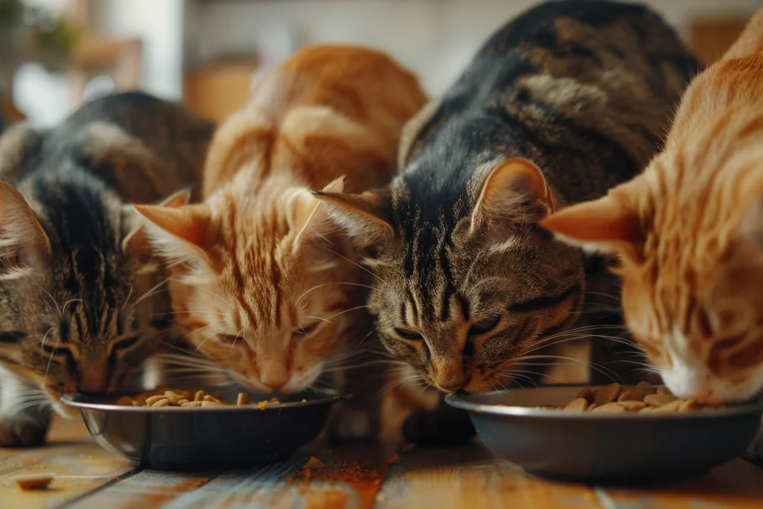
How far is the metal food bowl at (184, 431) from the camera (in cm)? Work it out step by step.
Edge pixels: (64, 404), (339, 398)
Actual size ≈ 12.3 cm
Size in pixels = sqrt((339 - 64)^2 + (404 - 398)^2) = 275 px
Focal length ≈ 840 px
Distance from the camera = focal length * actual size / size in pixels = 840 * 12.3 / 275 = 37.6 cm
